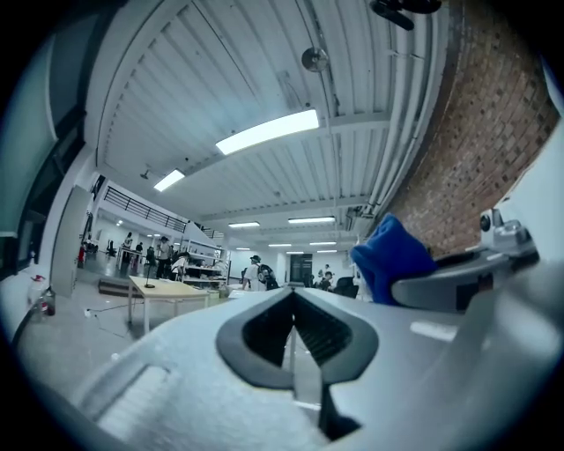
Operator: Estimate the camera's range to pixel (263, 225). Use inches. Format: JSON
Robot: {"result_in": 180.9}
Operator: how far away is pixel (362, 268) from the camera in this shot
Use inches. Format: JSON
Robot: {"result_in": 4.6}
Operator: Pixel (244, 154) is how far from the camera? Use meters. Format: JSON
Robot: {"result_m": 1.604}
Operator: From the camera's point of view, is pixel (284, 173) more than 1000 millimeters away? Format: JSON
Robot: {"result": true}
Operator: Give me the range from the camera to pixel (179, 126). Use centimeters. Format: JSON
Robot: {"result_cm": 124.7}
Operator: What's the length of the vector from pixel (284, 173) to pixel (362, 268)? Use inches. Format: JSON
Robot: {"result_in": 91.3}
